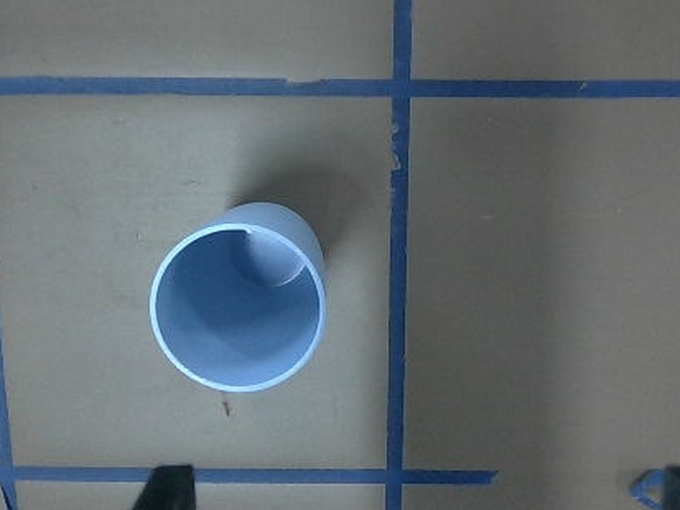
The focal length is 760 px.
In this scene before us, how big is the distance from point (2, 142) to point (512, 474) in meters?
0.361

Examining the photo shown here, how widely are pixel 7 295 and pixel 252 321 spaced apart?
0.499ft

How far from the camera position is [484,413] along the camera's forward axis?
468 mm

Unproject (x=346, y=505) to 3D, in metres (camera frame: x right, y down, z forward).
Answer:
(0.004, 0.157, 0.489)

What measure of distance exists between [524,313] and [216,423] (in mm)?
198

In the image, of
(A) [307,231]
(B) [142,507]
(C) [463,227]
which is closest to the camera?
(B) [142,507]

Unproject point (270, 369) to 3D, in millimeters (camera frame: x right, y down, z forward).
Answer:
(-34, 55, 377)

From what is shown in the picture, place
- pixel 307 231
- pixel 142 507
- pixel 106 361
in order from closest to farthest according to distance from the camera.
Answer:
pixel 142 507 → pixel 307 231 → pixel 106 361

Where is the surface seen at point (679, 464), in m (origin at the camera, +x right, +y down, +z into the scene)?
(0.210, 0.130, 0.474)

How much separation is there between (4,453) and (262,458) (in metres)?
0.160

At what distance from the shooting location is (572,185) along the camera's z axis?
1.397ft

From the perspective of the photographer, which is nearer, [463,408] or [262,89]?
[262,89]

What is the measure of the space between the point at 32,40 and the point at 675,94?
0.354 metres

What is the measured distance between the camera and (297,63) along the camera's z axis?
0.412m

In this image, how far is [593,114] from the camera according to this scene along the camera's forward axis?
1.358 ft

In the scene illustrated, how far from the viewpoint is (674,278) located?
0.440 meters

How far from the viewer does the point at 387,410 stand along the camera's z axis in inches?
18.49

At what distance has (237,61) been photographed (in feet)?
1.354

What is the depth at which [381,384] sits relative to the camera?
0.465 m

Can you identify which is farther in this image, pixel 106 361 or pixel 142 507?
pixel 106 361

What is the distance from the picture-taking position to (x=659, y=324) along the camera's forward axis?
448mm

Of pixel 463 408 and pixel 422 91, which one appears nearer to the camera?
pixel 422 91

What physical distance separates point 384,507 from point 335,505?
0.102ft
